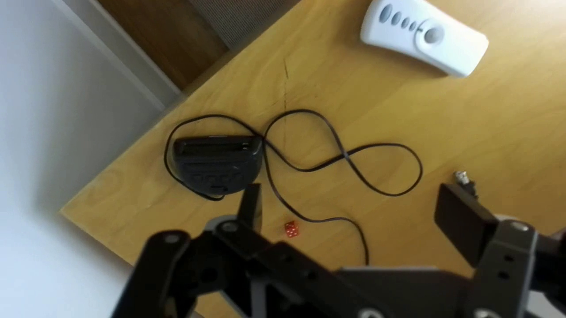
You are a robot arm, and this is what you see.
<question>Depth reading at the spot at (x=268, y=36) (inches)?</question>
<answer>13.5</answer>
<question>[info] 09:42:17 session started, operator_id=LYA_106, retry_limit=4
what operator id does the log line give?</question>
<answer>the operator id is LYA_106.</answer>
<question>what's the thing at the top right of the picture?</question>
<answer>it's a white remote with grey buttons.</answer>
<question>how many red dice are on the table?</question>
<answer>there's one red die on the table.</answer>
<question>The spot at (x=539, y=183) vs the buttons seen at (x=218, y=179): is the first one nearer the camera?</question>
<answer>No</answer>
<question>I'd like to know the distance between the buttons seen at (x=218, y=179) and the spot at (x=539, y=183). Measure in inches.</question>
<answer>16.8</answer>
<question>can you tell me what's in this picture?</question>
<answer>it's a view past a black gripper of a wooden tabletop with a white remote, a small black device, a looping black cable and a little red die on it.</answer>
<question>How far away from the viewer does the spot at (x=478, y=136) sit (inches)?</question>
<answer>16.0</answer>
